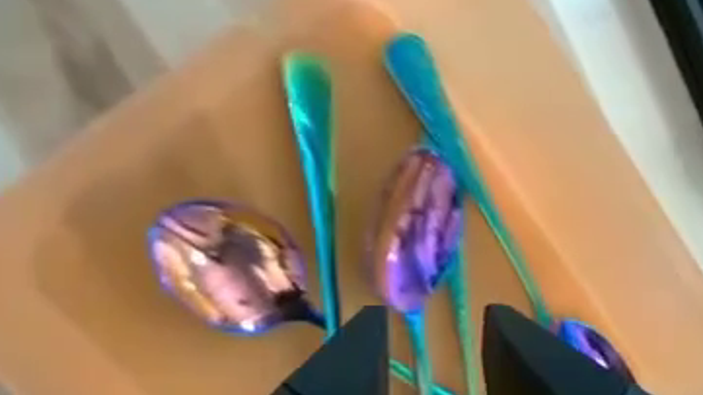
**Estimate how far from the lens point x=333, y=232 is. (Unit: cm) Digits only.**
25.0

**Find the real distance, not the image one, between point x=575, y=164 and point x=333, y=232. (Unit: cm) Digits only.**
12.1

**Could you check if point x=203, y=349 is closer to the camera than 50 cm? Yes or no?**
yes

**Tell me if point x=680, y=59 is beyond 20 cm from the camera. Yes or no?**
yes

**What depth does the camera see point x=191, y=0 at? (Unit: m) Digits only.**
0.239

